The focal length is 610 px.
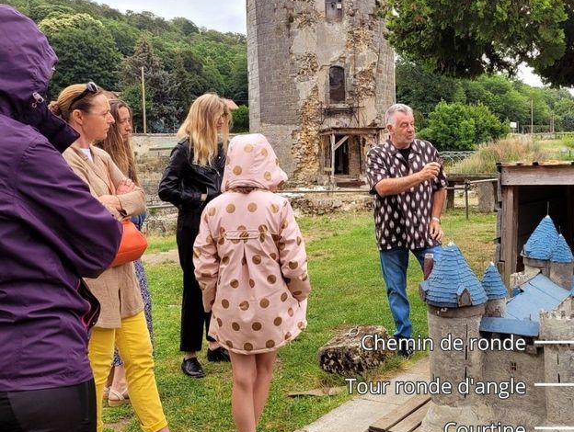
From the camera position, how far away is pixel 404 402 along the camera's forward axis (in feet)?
15.3

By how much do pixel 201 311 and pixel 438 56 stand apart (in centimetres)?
789

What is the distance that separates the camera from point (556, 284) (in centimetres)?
478

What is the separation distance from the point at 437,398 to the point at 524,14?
21.3ft

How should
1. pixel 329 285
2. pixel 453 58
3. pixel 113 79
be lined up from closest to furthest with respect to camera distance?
pixel 329 285, pixel 453 58, pixel 113 79

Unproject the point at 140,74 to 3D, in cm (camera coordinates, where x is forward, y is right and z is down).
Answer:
(5602, -1319, -1280)

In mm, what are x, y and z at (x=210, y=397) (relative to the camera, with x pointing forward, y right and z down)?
(4940, -598, 1429)

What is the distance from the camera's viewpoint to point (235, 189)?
3365mm

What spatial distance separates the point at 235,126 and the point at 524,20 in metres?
41.6

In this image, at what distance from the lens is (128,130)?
4798mm

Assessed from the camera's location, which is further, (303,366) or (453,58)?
(453,58)

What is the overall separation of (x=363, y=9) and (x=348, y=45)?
1.49 m

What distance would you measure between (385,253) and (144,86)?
48.9 meters

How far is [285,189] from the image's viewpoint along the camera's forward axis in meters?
23.2

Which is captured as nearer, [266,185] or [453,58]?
[266,185]

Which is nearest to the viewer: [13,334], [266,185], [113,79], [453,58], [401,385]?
[13,334]

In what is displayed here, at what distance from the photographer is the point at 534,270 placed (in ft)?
16.0

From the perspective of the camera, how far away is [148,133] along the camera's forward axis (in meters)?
45.4

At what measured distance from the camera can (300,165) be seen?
23808mm

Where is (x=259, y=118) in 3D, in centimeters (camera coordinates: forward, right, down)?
(2431, -106, -390)

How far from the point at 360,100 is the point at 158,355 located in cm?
1848

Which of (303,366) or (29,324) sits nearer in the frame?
(29,324)

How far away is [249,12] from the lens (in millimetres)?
24148
